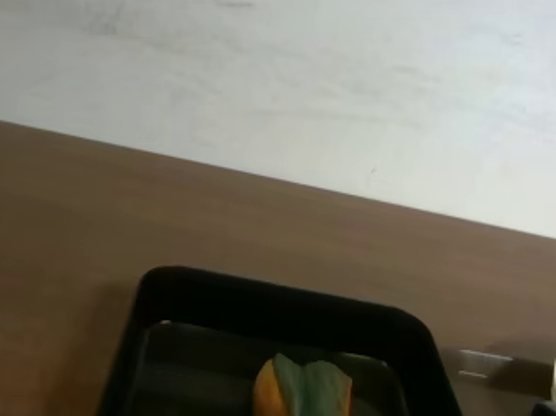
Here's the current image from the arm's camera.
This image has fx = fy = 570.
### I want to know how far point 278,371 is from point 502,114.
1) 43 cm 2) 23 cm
1)

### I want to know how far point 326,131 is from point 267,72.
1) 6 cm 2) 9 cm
2)

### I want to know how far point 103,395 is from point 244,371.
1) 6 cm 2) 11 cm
2)

